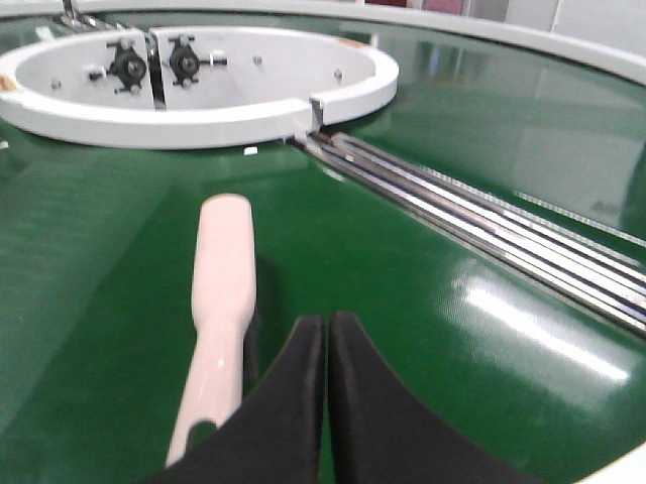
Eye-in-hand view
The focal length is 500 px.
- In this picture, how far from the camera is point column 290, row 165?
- about 0.576 metres
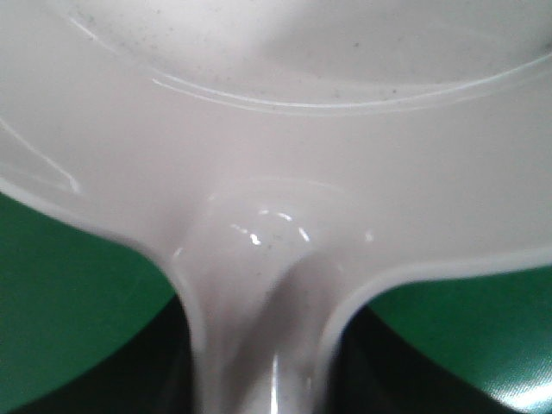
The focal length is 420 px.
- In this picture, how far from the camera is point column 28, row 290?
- about 0.223 metres
